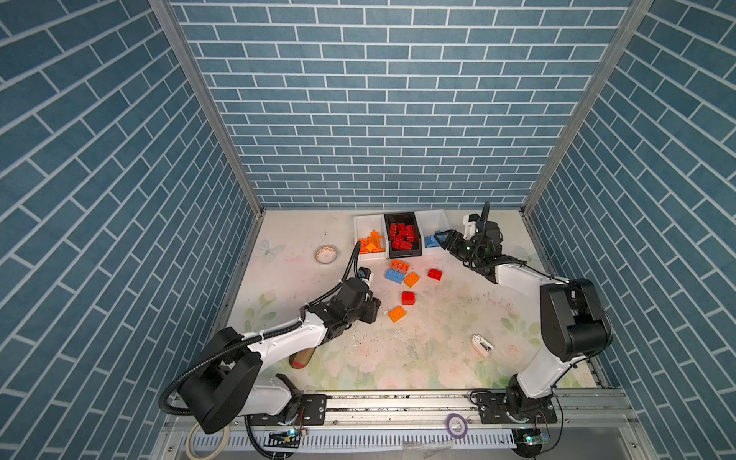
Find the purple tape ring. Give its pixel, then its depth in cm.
(457, 426), 73.3 cm
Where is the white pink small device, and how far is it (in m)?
(481, 345), 0.849 m
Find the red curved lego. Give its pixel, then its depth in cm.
(432, 273), 101.4 cm
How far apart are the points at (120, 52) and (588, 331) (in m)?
1.087
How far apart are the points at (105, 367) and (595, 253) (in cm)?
128.0
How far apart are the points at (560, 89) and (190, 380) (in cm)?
118.3
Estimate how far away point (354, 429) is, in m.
0.729
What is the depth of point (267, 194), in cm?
121.2
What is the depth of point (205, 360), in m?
0.407
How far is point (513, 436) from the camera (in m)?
0.720
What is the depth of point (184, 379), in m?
0.438
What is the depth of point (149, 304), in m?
0.682
